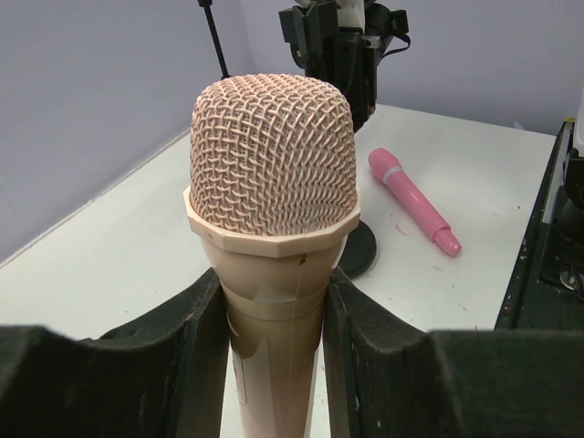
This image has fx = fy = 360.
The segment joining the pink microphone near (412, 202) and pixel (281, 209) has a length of 0.49 m.
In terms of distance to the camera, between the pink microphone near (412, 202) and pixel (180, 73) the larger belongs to pixel (180, 73).
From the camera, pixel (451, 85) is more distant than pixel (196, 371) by 0.66 m.
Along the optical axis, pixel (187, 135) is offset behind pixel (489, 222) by 0.30 m.
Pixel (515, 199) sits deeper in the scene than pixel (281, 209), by 0.47 m.
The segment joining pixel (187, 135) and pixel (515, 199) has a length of 0.67 m.
